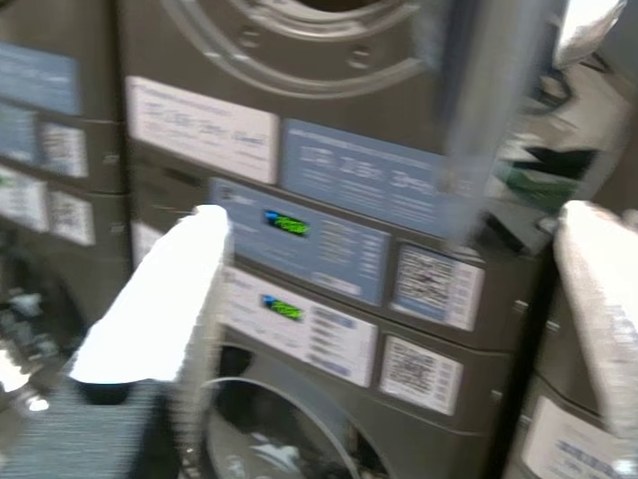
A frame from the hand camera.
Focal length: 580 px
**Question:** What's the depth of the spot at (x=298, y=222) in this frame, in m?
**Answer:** About 0.784 metres from the camera.

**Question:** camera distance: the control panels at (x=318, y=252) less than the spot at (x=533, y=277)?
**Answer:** No.

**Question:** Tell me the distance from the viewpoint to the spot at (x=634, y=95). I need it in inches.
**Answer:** 20.3 inches.

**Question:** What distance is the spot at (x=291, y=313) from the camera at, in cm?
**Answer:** Looks like 84.8 centimetres.

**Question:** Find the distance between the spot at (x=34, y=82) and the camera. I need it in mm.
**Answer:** I'd say 1041 millimetres.

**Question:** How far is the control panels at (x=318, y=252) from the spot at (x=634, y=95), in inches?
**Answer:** Around 16.5 inches, point to point.

